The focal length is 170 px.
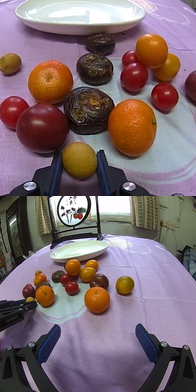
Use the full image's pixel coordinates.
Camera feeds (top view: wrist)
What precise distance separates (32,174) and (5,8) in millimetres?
423

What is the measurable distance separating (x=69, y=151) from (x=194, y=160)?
0.120 meters

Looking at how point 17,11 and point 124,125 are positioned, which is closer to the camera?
point 124,125

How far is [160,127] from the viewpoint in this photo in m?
0.156

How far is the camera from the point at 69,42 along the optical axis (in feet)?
0.774

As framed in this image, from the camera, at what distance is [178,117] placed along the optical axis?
0.169 m

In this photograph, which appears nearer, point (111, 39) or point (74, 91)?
point (74, 91)

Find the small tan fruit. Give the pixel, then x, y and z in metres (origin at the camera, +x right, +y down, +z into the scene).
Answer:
[79, 163], at (-0.012, 0.045, 0.106)

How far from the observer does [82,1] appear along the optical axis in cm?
36.7

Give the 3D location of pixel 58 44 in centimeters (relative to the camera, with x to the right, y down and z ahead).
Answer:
(-5.7, -8.1, 23.2)

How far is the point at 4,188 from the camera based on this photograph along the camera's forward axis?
9.7 centimetres

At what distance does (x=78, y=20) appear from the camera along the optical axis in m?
0.289

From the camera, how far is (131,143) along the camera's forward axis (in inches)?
4.39

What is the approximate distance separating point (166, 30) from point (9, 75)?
32.5 centimetres

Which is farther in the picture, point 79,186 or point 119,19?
point 119,19

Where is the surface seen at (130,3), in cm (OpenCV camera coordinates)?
(8.0, -22.3, 33.7)

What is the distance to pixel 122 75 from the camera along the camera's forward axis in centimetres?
17.4

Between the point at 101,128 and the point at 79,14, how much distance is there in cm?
27.0
